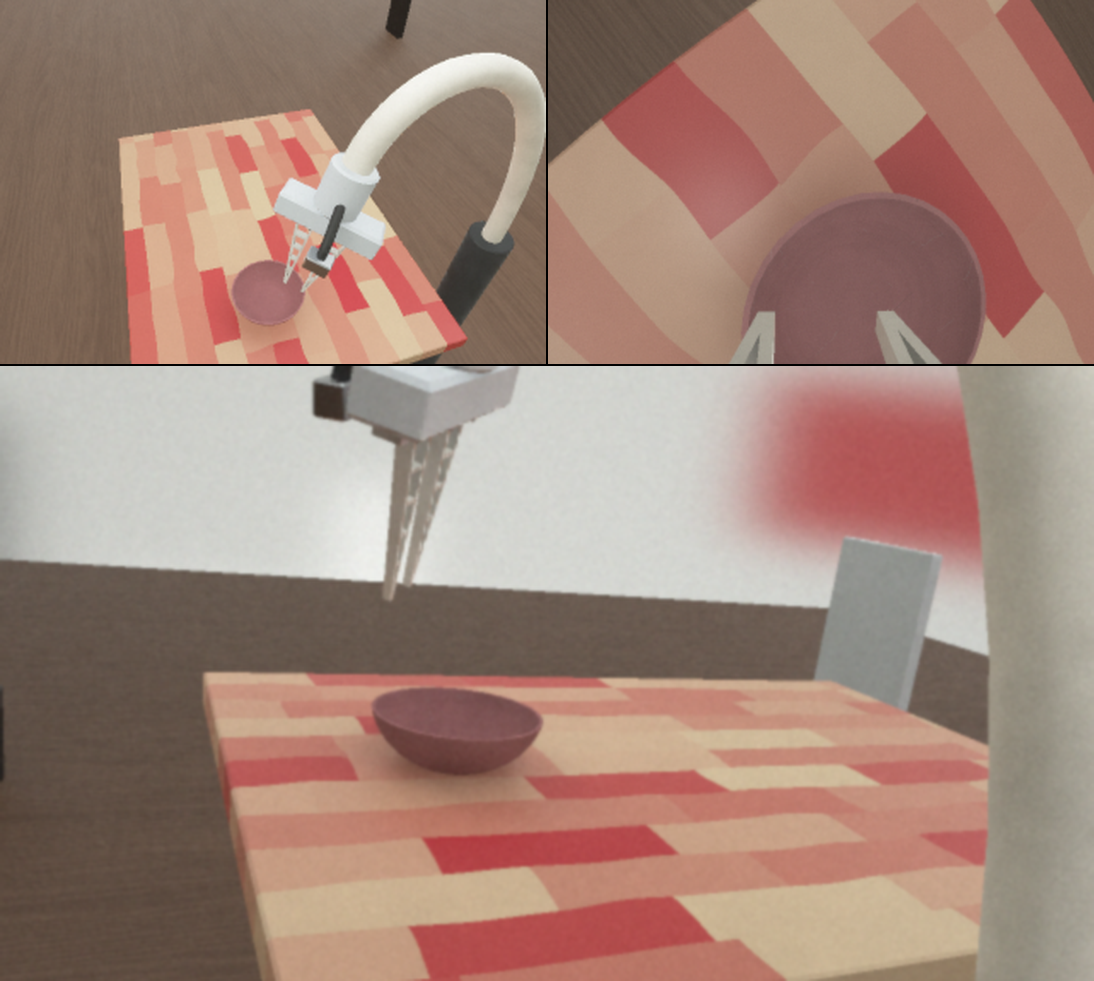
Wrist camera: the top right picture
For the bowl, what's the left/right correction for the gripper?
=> 2.1cm right
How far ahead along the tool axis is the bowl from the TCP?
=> 12.8cm
